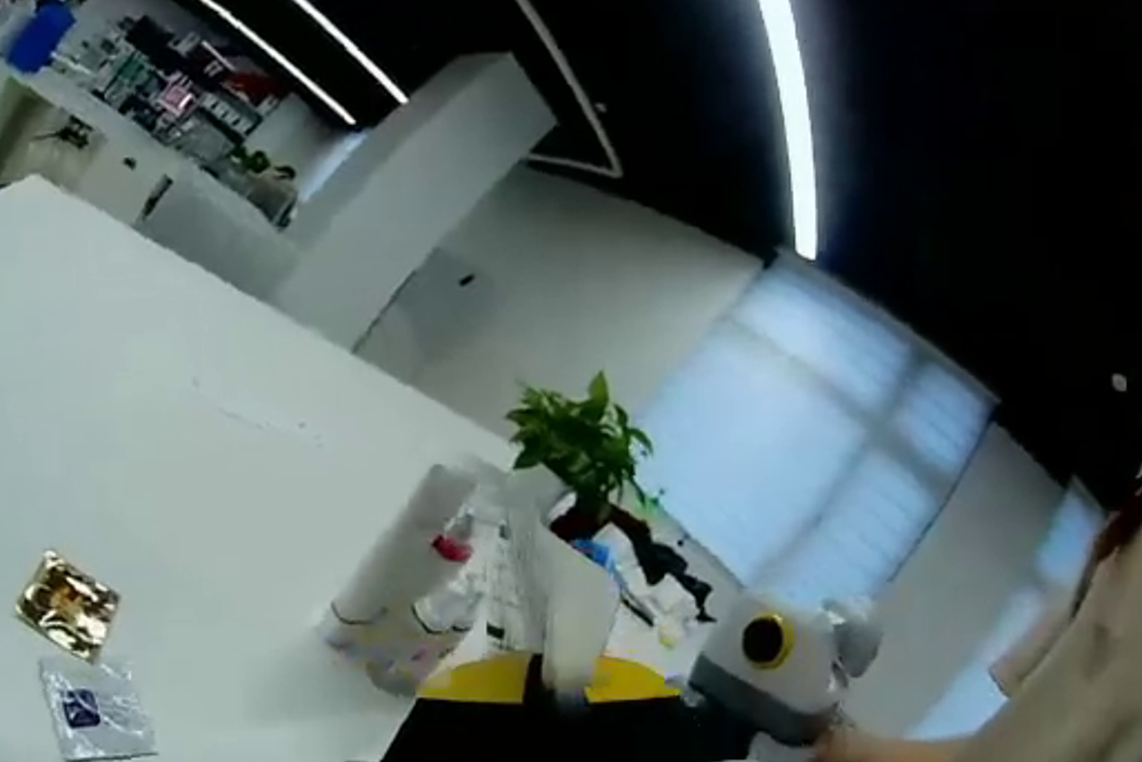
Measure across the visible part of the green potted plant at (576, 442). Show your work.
Actual size ≈ 33.5 cm
Edges: (548, 390), (612, 509)
Apparent size = √((612 − 548)² + (509 − 390)²) = 135 px
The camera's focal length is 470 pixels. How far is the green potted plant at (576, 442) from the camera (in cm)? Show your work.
Distance from the camera = focal length × actual size ÷ apparent size = 470 × 33.5 ÷ 135 = 116.6 cm
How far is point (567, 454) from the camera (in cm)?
103.1
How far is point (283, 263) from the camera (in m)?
1.060
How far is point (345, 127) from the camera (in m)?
4.749
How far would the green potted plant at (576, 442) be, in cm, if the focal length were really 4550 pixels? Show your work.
Distance from the camera = focal length × actual size ÷ apparent size = 4550 × 33.5 ÷ 135 = 1129.1 cm
